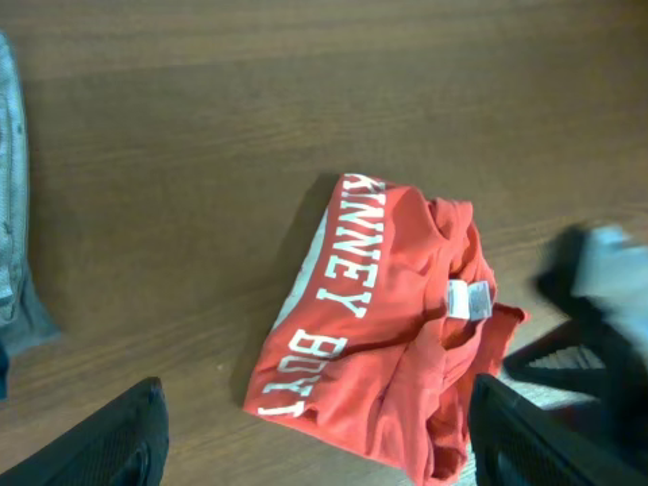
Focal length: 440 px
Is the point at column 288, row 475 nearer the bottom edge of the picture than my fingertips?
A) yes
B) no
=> A
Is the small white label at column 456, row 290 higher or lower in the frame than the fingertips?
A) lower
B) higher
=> B
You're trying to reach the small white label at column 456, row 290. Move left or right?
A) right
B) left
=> A
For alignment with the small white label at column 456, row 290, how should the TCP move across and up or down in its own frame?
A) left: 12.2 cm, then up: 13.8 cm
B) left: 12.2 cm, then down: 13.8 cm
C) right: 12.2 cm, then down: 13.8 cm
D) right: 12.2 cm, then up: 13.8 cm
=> C
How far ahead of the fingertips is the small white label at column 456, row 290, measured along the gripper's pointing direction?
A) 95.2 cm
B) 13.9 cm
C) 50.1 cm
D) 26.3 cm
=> D
